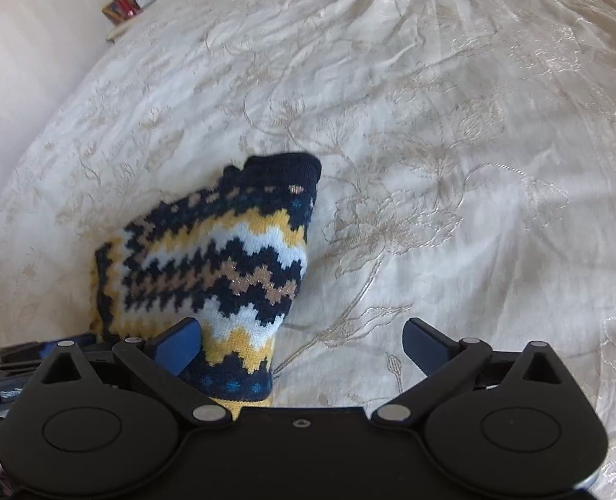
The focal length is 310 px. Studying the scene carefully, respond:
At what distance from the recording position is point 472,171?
0.618 feet

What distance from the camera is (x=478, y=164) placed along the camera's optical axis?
7.44 inches

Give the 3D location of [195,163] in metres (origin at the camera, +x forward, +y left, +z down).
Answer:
(0.261, 0.102, -0.078)

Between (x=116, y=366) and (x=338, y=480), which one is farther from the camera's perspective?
(x=116, y=366)

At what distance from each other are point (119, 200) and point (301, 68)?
234 millimetres

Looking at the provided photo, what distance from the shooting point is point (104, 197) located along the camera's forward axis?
0.29m

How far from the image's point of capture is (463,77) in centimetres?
22.4

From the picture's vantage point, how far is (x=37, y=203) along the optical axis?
0.34 metres

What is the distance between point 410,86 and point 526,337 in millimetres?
216

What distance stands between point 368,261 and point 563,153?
17.9 centimetres

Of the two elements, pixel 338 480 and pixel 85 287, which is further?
pixel 85 287

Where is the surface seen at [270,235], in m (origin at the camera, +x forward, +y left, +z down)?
(0.170, 0.020, -0.008)

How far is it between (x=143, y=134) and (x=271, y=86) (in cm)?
16.5

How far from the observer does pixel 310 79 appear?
0.27 metres

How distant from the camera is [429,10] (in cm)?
29.2

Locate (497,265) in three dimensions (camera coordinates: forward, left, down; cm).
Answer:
(15.8, -11.0, 0.9)

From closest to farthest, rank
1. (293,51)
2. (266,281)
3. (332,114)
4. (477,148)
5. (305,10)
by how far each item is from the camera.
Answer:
(266,281) < (477,148) < (332,114) < (293,51) < (305,10)

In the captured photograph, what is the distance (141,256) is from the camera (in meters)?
0.21

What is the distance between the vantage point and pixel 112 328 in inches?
7.60

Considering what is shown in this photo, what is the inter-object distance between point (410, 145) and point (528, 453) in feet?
0.69

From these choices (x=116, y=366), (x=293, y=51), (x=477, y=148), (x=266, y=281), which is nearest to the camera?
(x=116, y=366)

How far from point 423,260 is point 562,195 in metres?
0.12
